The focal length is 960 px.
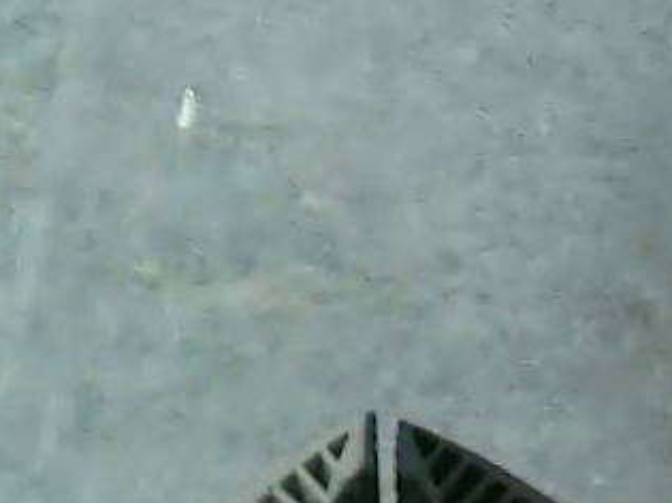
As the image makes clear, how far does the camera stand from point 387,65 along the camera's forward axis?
0.299 metres

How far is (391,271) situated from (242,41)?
86 millimetres

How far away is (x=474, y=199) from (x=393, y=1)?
2.66 inches

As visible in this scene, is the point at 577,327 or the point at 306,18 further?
the point at 306,18

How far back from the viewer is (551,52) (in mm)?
293

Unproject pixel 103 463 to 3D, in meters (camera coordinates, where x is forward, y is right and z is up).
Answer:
(0.288, -0.067, -0.062)

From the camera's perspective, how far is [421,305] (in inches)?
11.20

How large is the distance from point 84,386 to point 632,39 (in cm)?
19.5

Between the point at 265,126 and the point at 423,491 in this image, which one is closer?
the point at 423,491

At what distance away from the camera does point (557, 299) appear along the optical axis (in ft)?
0.917

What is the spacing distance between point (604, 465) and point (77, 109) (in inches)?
7.52

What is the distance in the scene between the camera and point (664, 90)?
28.7cm

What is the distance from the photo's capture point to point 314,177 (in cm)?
29.5

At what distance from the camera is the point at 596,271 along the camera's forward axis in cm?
28.0

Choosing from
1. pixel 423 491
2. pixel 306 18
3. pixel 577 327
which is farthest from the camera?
pixel 306 18

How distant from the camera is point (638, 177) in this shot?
0.928 ft

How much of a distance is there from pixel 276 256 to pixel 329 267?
0.016 meters

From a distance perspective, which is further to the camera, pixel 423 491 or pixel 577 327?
pixel 577 327

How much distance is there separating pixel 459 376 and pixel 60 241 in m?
0.126

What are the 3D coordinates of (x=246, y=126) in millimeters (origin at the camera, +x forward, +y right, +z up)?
(301, -27, 38)

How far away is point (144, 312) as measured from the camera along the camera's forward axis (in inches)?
11.60

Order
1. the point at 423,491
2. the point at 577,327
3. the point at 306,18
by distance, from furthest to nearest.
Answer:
1. the point at 306,18
2. the point at 577,327
3. the point at 423,491

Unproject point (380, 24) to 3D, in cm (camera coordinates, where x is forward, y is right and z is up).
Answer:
(30.1, 1.4, 7.0)
